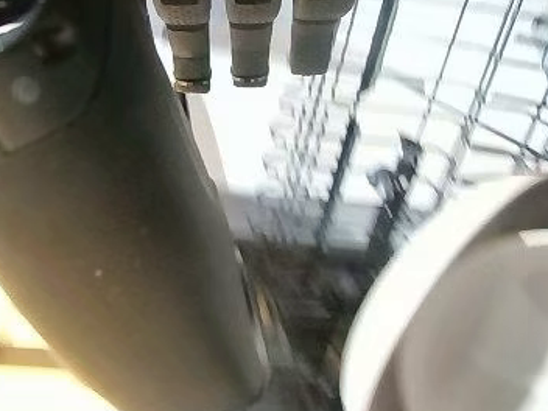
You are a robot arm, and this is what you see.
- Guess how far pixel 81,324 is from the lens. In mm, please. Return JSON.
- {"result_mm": 74}
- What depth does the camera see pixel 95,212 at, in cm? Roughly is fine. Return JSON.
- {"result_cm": 6}
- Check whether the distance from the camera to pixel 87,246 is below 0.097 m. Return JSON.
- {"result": true}
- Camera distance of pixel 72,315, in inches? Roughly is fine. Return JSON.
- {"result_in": 3}
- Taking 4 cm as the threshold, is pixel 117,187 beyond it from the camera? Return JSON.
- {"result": true}
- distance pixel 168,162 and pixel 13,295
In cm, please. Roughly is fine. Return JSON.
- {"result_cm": 3}
